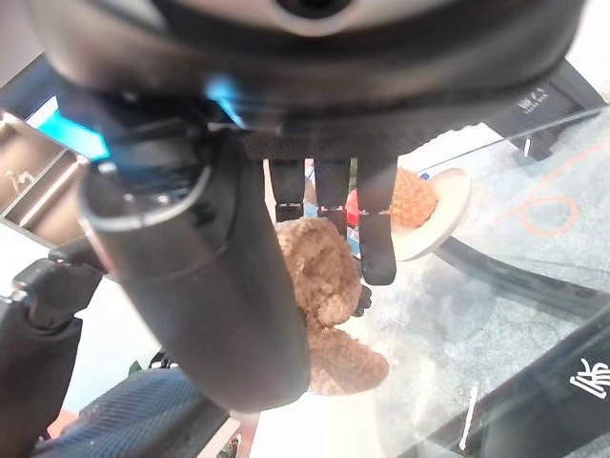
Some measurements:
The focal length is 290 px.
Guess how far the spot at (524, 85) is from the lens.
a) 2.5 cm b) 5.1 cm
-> b
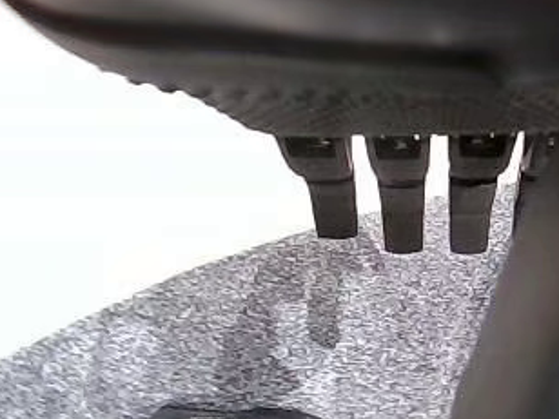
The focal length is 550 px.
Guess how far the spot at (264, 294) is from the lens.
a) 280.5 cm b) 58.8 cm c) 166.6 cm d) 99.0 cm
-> b
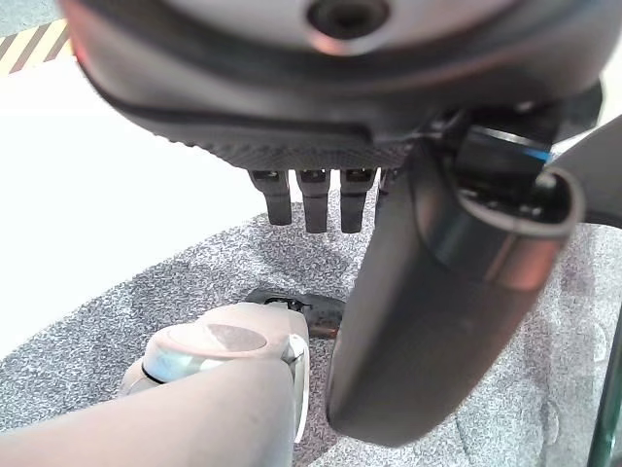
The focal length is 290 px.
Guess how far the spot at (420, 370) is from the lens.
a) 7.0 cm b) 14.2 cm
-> a
